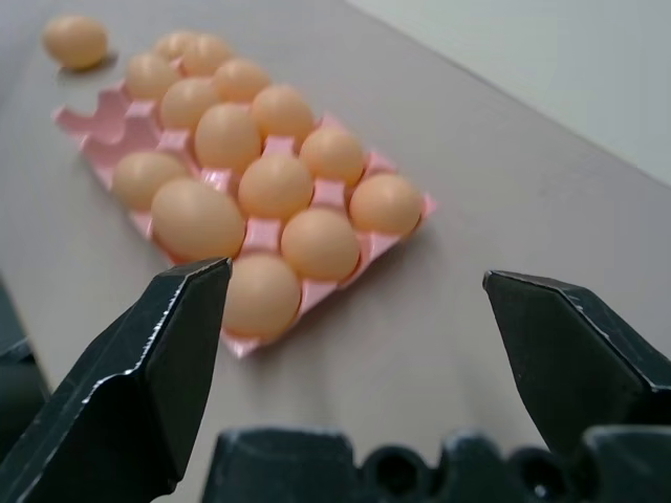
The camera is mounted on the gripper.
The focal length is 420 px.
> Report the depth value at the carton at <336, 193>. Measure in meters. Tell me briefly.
Maybe 0.233 metres.
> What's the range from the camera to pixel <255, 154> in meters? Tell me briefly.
0.250 metres or so.
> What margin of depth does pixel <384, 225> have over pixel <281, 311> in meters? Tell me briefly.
About 0.033 metres further away.
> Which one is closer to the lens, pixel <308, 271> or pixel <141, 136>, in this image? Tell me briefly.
Going with pixel <308, 271>.
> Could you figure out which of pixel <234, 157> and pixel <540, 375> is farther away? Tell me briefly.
I think pixel <234, 157>.
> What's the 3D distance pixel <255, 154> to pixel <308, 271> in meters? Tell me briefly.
Roughly 0.092 metres.
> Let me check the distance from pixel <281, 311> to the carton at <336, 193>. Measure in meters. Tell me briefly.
approx 0.080 metres
